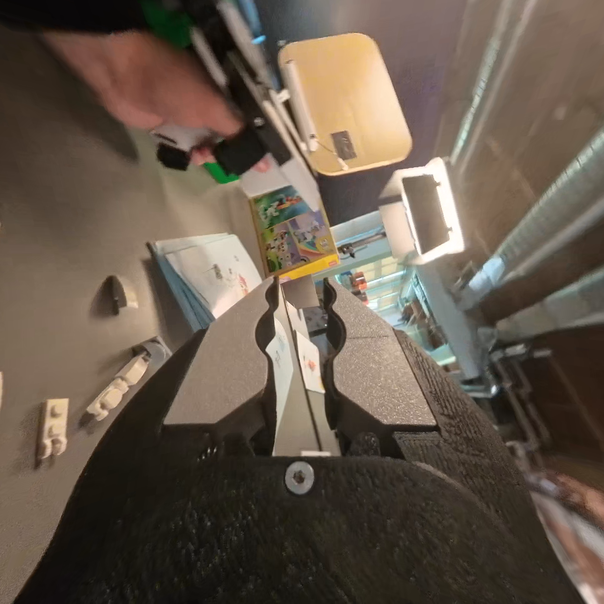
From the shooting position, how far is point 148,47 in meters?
0.164

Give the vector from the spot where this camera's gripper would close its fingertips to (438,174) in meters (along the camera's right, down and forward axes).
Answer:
(0.297, -0.263, 0.397)

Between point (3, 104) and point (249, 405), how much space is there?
20.0 centimetres

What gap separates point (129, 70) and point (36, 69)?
51 millimetres

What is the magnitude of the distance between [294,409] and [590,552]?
6026mm

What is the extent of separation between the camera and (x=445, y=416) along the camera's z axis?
65 mm

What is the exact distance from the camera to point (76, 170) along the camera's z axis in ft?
0.525

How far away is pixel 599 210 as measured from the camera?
1.825 m

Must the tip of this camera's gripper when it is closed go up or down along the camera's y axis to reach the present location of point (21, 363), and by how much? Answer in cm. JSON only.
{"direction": "down", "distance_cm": 4.0}

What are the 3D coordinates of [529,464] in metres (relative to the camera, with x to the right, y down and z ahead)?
(3.455, 2.462, 3.846)

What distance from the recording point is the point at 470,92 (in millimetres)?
1453

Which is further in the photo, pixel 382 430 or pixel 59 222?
pixel 59 222

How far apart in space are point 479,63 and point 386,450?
6.641 ft

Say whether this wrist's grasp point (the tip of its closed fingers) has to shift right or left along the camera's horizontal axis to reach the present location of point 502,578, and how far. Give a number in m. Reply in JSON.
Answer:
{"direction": "right", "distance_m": 0.031}

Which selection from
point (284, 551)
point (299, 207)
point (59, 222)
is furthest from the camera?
point (299, 207)

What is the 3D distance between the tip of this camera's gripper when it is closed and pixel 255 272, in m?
0.230

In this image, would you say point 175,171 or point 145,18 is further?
point 175,171

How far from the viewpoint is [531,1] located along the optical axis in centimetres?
182.3

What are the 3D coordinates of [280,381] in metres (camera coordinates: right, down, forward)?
(-0.029, 0.106, 0.336)

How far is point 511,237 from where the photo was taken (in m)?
2.724

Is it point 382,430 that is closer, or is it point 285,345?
point 382,430

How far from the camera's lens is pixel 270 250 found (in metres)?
0.495

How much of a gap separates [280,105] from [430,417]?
267 mm

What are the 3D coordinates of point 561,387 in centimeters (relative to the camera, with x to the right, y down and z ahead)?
(342.8, 112.9, 334.9)

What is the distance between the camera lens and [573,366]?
3.135 metres

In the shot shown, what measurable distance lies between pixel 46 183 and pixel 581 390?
4710 millimetres

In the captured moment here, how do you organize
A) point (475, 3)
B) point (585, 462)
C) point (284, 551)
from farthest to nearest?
point (585, 462)
point (475, 3)
point (284, 551)
